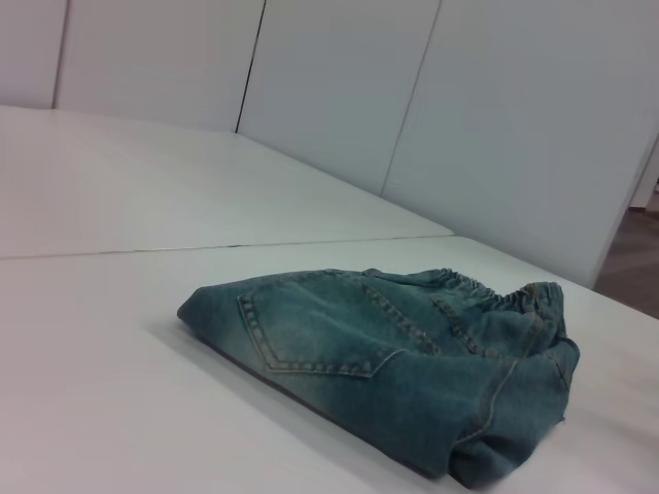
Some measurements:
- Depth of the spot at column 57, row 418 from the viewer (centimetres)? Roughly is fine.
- 32 cm
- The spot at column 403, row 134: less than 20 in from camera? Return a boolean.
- false
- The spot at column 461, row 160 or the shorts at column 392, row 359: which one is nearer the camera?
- the shorts at column 392, row 359
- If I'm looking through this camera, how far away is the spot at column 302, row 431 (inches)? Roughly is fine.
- 14 in
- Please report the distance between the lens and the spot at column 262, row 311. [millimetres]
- 427 mm
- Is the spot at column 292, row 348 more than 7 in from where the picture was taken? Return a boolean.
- true
